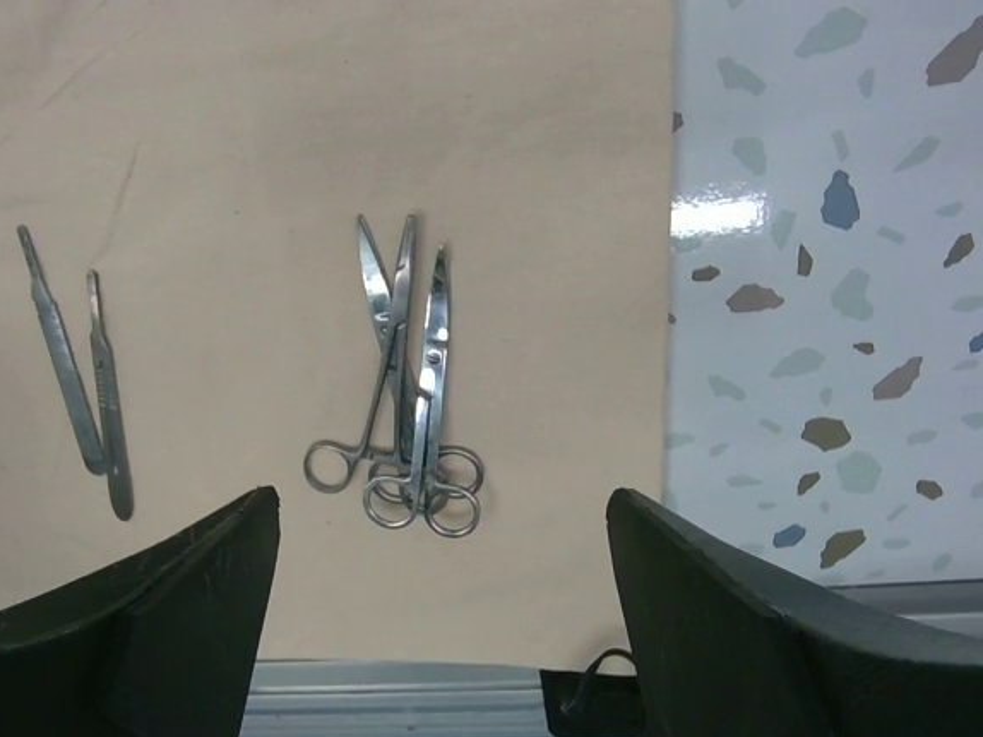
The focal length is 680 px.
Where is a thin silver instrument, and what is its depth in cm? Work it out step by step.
Location: (52, 324)
Endpoints: (21, 225), (99, 474)
Span in the image = √((99 - 21)² + (474 - 225)²) = 261 px
Actual span ≈ 12.3 cm
Depth = focal length · actual span / span in the image = 680 · 12.3 / 261 = 32.0 cm
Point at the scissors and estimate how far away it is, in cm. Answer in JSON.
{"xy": [418, 487], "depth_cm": 31.7}
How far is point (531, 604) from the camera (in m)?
0.35
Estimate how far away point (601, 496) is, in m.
0.32
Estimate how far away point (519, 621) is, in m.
0.36
